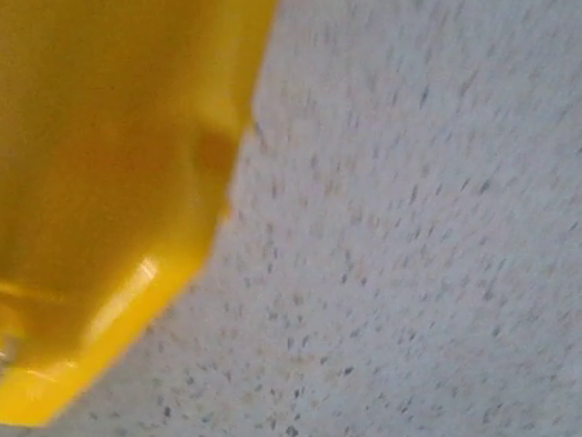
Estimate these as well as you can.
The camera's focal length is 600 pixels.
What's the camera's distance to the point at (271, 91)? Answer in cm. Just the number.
18.2

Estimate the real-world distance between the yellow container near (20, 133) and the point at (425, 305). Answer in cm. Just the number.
14.6

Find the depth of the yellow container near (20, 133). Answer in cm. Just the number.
14.5

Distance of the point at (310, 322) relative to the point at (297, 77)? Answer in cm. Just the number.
7.7

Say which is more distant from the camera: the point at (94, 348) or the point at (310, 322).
point at (310, 322)

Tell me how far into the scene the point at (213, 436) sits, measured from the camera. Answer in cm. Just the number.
17.6

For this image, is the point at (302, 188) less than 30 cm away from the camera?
Yep.

